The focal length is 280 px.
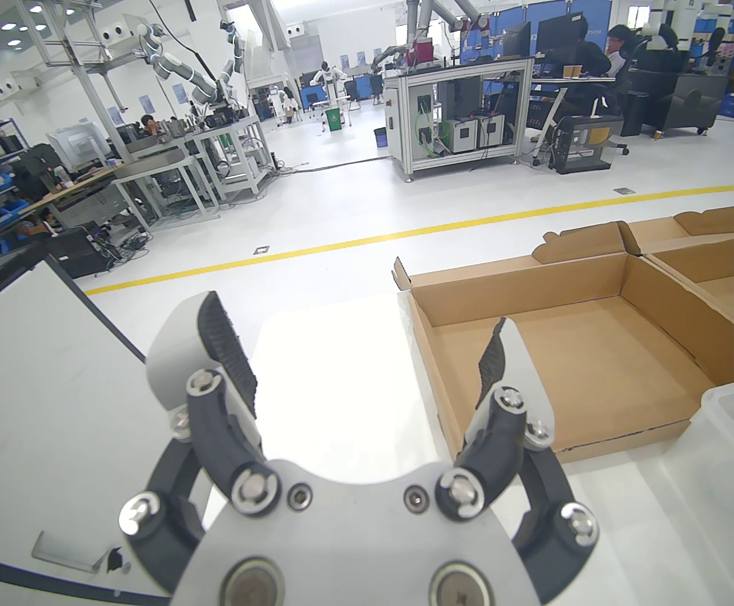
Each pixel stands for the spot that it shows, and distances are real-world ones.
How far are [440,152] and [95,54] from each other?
4312mm

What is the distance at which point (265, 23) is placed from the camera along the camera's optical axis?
4.83m

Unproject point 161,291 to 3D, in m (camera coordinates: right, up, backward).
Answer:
(-1.508, 0.121, -2.058)

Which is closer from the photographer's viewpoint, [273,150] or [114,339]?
[114,339]

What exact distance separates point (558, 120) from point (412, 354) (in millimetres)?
3383

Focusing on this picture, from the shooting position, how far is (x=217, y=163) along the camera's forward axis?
3.44 meters

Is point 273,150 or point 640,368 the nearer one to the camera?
point 640,368

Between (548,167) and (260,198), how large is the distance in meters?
3.16

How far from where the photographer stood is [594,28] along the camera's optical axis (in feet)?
7.72

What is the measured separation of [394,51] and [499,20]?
3.716 ft

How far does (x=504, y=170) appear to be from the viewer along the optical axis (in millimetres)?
2659

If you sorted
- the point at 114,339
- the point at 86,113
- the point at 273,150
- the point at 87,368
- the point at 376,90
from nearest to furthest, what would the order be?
1. the point at 87,368
2. the point at 114,339
3. the point at 86,113
4. the point at 273,150
5. the point at 376,90

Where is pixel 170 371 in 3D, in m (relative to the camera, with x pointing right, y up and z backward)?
(-0.062, -0.021, -0.088)

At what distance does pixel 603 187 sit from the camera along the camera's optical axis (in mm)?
2106

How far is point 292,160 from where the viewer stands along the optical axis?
13.703ft

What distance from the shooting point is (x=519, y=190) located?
7.464 feet

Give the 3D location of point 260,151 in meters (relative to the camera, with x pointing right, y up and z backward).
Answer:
(-1.319, 2.121, -3.661)

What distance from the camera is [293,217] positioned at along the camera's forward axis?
2.68m

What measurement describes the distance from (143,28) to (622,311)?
4.30 metres

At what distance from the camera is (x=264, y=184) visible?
3676mm

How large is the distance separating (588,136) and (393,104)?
1832 millimetres

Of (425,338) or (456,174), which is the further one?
(456,174)

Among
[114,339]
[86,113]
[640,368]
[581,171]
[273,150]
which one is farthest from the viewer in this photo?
[273,150]
